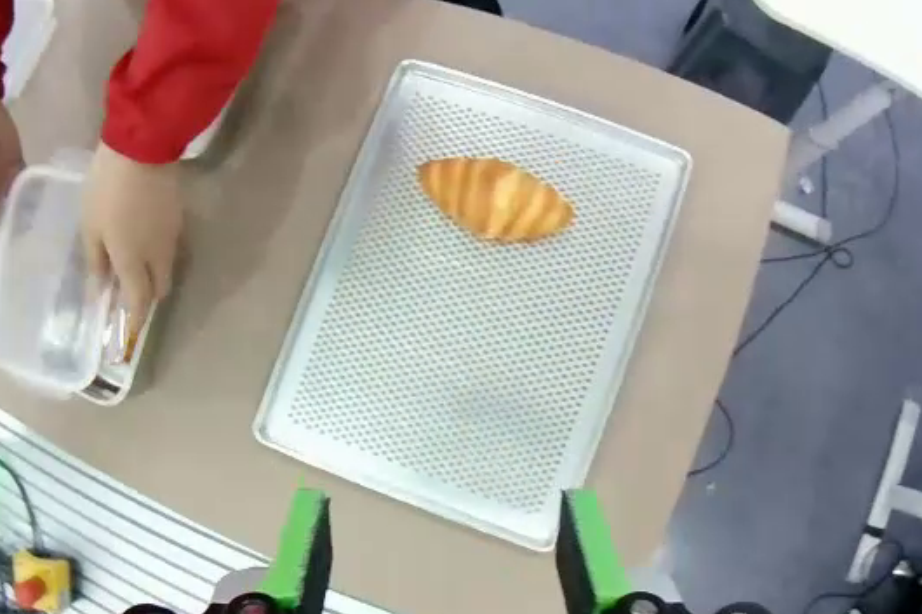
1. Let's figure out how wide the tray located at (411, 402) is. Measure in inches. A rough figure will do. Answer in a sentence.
From the image, the width of the tray located at (411, 402) is estimated at 12 in.
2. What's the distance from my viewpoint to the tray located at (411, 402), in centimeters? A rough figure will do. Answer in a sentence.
The range from the camera to the tray located at (411, 402) is 59 cm.
